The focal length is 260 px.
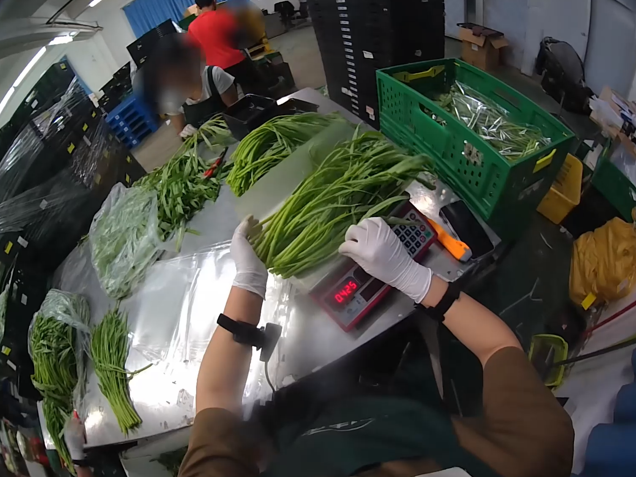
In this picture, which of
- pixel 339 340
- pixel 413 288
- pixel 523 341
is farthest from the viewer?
pixel 523 341

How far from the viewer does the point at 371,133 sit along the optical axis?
2.024 feet

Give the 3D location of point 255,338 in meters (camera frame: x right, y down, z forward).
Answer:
(-0.107, 0.169, 0.409)

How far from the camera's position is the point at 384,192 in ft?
1.650

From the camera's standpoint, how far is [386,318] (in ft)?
1.659

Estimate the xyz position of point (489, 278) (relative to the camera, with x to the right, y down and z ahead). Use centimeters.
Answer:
(94.0, 22.1, 119.0)

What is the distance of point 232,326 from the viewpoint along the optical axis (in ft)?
1.301

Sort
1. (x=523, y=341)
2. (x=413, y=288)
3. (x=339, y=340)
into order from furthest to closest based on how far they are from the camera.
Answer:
(x=523, y=341) > (x=339, y=340) > (x=413, y=288)

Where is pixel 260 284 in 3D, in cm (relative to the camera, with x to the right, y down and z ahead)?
(-10.0, 8.0, 44.1)

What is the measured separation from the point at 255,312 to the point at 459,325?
0.342 m

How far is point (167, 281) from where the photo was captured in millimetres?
717

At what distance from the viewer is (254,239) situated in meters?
0.523

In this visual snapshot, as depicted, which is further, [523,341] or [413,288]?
[523,341]

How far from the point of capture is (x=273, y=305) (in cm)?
58.3

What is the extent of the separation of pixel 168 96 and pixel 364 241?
1566 millimetres

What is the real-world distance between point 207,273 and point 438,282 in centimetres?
57.2

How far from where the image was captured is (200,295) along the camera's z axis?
0.636m

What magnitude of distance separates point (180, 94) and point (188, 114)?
16.8 cm

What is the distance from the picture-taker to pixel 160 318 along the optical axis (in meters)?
0.639

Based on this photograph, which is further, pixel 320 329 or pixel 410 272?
pixel 320 329

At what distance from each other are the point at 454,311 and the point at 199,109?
56.13 inches

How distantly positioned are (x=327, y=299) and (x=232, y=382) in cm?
23.8
